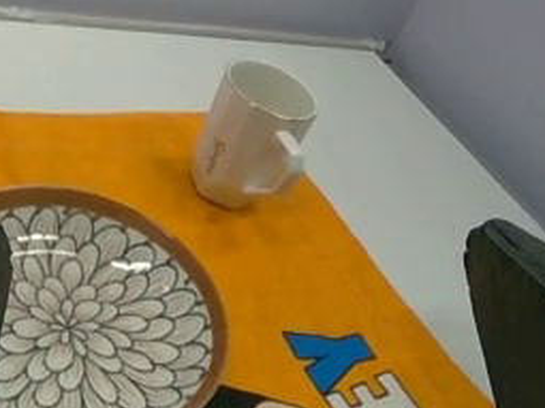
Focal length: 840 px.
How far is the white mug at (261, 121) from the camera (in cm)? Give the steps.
Actual size: about 12.5 cm
Edges: (233, 207), (279, 69)
Apparent size = sqrt((279 - 233)^2 + (207 - 69)^2) = 145 px
Depth = focal length * actual size / apparent size = 840 * 12.5 / 145 = 72.4 cm
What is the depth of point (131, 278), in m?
0.592
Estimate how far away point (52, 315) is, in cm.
54.2
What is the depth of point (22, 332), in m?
0.521
